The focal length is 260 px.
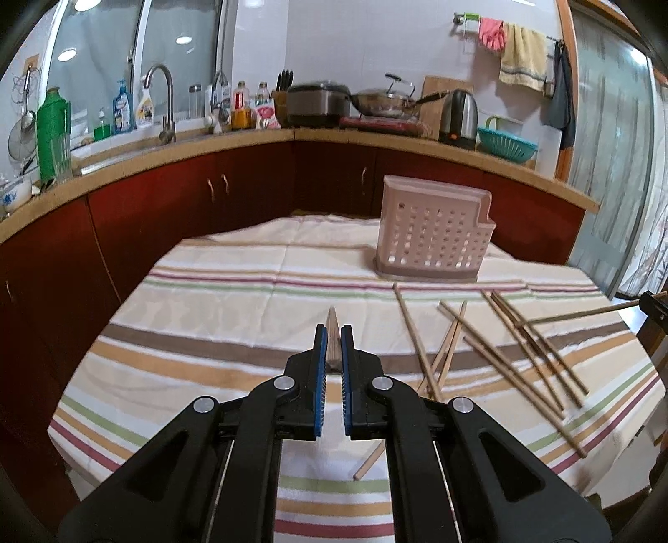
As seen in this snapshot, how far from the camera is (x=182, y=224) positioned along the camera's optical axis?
2.110ft

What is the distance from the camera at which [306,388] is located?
74 millimetres

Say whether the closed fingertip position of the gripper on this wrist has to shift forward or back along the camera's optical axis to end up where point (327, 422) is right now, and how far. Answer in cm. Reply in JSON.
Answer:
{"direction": "forward", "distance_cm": 7.1}

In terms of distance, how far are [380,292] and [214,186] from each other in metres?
0.620

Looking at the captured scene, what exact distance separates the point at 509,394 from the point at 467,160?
25.98 inches

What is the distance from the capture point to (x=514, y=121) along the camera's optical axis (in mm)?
737

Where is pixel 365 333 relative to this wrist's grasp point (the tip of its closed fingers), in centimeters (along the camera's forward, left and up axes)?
(16.7, -3.6, -4.2)

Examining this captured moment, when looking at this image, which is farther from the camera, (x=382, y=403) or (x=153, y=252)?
(x=153, y=252)

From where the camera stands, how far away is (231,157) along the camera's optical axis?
2.350 ft

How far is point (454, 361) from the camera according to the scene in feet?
0.857

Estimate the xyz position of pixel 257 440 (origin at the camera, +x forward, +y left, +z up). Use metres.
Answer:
(0.050, 0.019, -0.041)

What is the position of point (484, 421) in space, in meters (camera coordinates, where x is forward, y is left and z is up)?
(0.052, -0.041, -0.041)

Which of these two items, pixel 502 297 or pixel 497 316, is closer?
pixel 497 316

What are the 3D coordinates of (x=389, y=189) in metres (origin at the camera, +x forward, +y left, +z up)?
(0.329, -0.073, 0.107)

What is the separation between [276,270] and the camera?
0.401 metres

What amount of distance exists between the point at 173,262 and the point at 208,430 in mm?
440

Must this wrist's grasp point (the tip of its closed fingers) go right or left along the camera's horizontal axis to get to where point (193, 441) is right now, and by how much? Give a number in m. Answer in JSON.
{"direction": "left", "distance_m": 0.034}

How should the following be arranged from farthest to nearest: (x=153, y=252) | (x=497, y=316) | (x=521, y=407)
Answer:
(x=153, y=252) > (x=497, y=316) > (x=521, y=407)

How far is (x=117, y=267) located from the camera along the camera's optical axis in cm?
49.2

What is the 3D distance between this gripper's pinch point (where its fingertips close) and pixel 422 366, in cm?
17.5

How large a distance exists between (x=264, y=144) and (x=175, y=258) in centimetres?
58.3

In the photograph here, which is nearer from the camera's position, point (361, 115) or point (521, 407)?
point (521, 407)

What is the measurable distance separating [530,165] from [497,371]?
3.593ft

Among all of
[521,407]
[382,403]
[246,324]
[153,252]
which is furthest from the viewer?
[153,252]

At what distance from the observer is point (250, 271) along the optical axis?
39.2cm

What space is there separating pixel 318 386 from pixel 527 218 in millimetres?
828

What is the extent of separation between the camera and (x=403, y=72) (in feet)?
3.379
